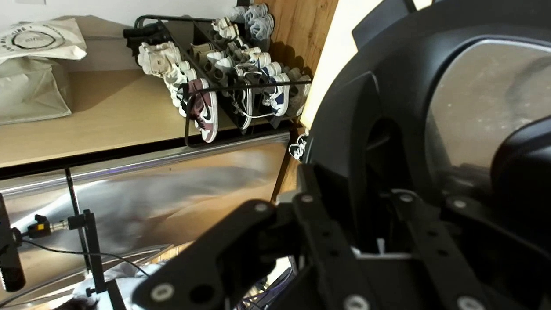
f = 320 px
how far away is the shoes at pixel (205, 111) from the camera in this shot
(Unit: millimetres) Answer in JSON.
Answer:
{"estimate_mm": 1452}
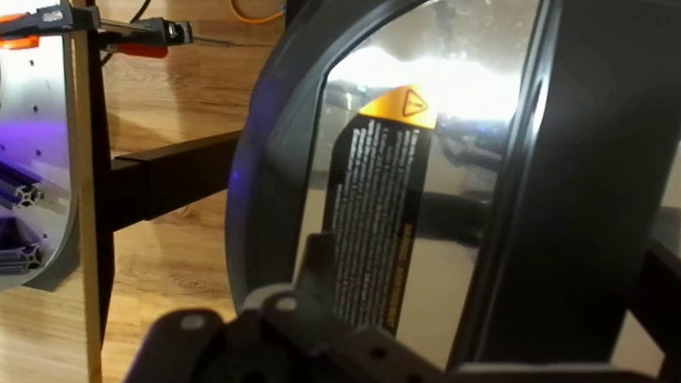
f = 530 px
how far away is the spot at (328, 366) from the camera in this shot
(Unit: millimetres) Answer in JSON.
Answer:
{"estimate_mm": 91}
